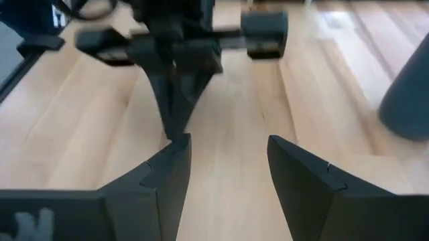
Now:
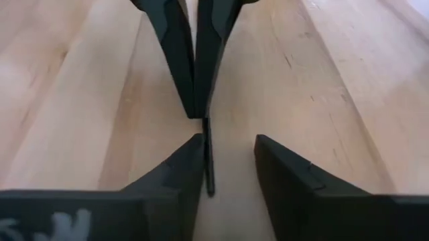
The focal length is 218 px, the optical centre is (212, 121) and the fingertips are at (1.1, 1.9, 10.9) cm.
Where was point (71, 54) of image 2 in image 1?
[130, 102]
